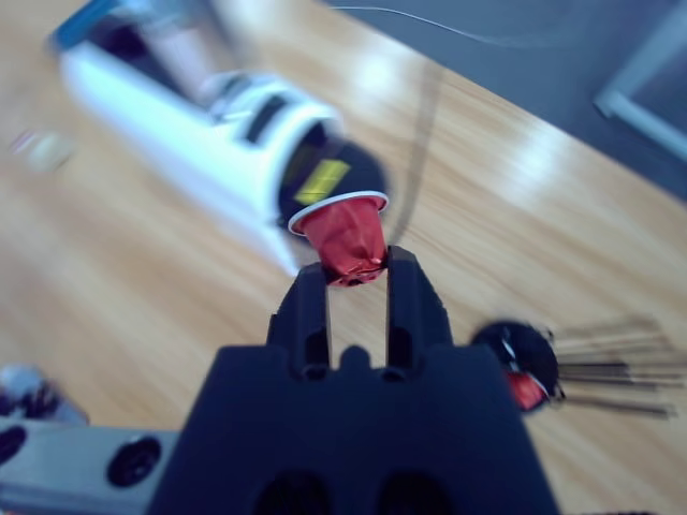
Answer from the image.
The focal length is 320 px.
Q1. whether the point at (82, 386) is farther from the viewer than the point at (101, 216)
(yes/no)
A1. no

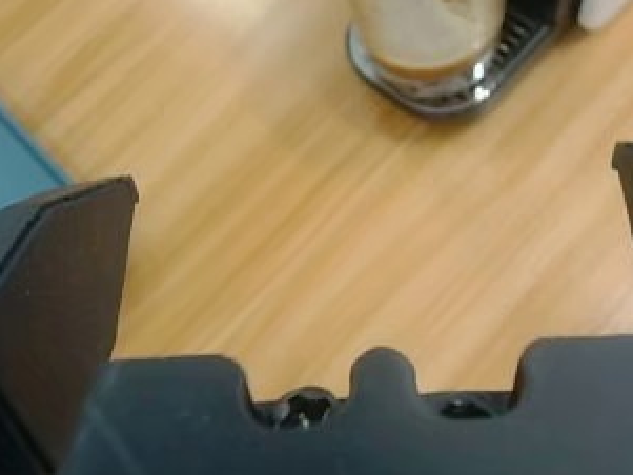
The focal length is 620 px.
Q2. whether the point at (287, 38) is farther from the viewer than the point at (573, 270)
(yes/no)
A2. yes

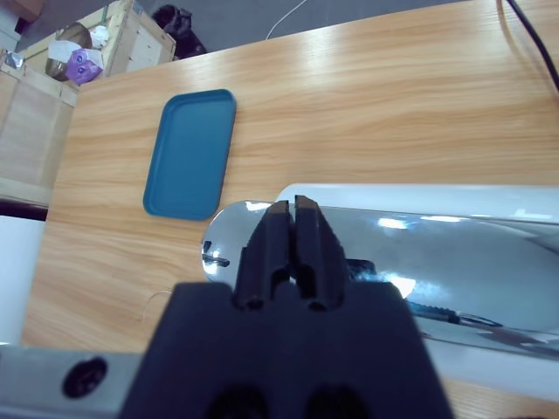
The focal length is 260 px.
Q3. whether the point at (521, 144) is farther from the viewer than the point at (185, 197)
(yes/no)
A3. no

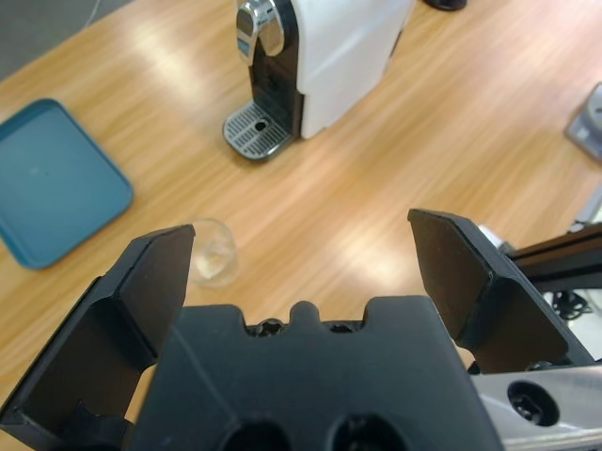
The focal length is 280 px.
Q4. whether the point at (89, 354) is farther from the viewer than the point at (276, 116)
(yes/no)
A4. no

